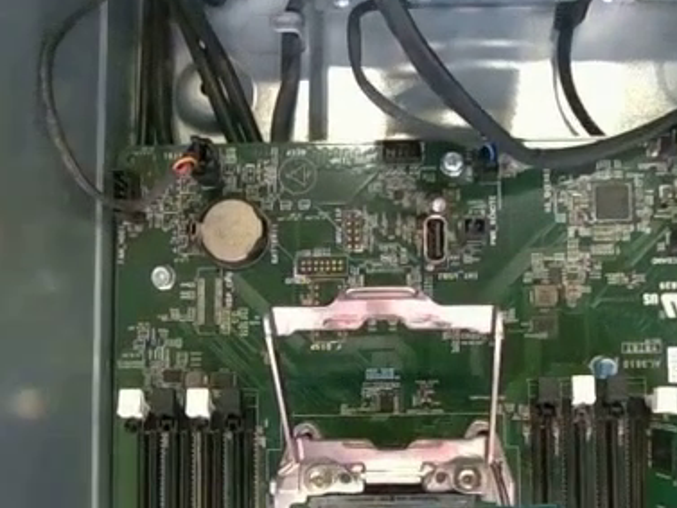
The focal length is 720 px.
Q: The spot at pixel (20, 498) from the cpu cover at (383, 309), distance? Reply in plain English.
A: A straight line from the spot at pixel (20, 498) to the cpu cover at (383, 309) would be 4.5 inches long.
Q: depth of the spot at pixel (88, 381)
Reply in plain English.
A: From the lens, the spot at pixel (88, 381) is about 9.0 inches away.
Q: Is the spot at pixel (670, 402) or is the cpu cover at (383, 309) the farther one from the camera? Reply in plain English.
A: Depth comparison of the spot at pixel (670, 402) and the cpu cover at (383, 309): the farther is the cpu cover at (383, 309).
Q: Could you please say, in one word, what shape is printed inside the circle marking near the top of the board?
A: Triangle
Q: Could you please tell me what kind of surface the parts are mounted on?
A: A green circuit board
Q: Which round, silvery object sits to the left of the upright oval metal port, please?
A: A coin cell battery
